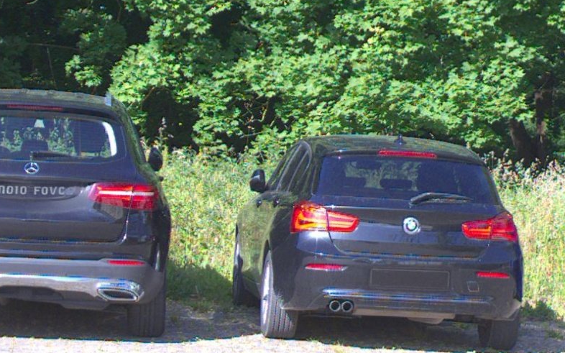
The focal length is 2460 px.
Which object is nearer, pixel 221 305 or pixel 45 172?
pixel 45 172

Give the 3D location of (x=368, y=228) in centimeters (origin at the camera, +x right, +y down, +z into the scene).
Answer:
(57, 34, 1634)

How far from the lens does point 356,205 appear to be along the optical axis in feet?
53.4

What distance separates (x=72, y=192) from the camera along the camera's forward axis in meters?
15.9

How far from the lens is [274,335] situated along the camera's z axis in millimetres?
16729

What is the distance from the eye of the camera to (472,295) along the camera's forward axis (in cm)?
1630

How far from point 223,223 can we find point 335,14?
594 inches

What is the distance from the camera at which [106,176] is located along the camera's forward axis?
15.8 metres

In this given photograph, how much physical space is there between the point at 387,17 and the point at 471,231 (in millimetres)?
13019

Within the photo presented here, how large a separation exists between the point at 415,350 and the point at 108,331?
2.07 meters

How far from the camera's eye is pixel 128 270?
15.8m

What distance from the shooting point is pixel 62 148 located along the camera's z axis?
15.8 metres

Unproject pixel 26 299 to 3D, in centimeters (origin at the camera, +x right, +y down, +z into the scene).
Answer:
(-171, 81, 1643)

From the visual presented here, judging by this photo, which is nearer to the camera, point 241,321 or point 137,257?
point 137,257

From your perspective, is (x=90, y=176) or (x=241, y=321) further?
(x=241, y=321)

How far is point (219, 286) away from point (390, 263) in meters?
4.20

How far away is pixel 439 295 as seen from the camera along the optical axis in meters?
16.2

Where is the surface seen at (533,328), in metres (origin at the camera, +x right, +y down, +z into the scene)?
(1.72, 1.03, 16.81)

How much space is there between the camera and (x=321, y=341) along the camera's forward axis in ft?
54.4

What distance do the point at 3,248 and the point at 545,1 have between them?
14.2m

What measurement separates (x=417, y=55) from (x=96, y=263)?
14125 millimetres
